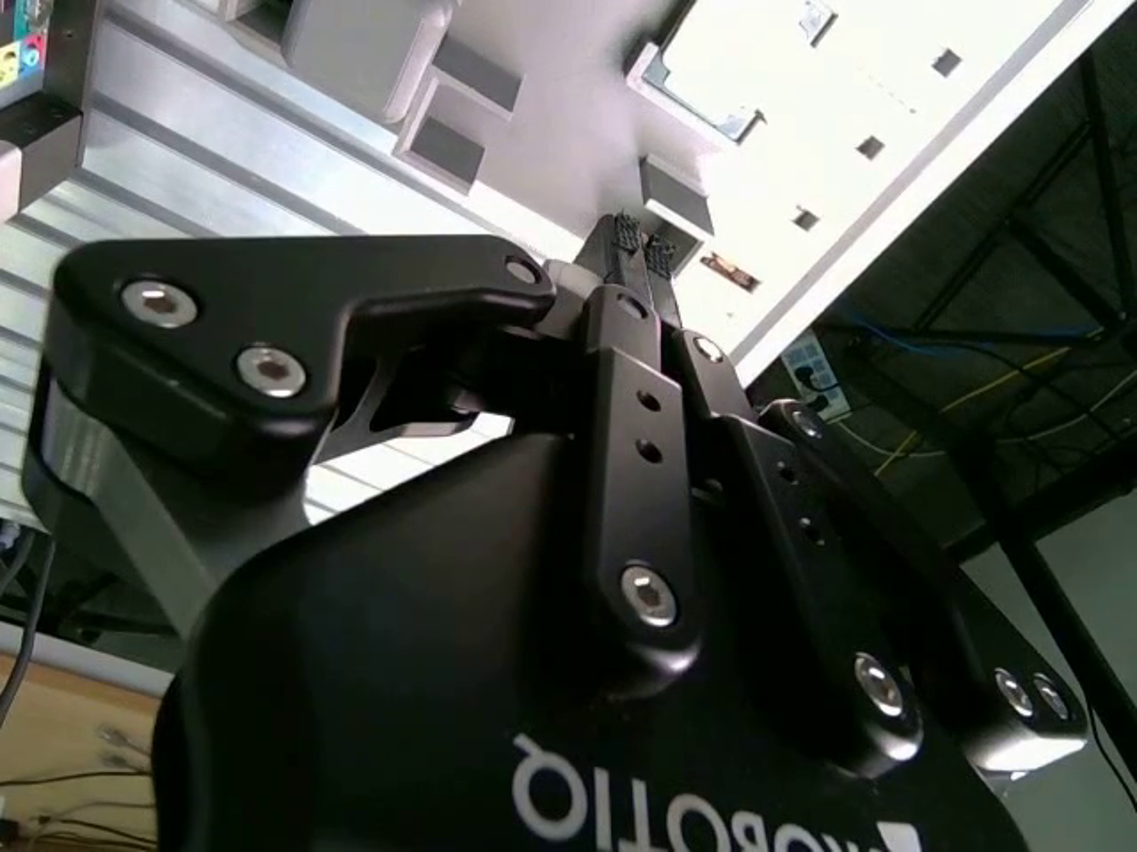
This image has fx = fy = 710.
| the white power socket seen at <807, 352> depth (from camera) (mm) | 1325 |
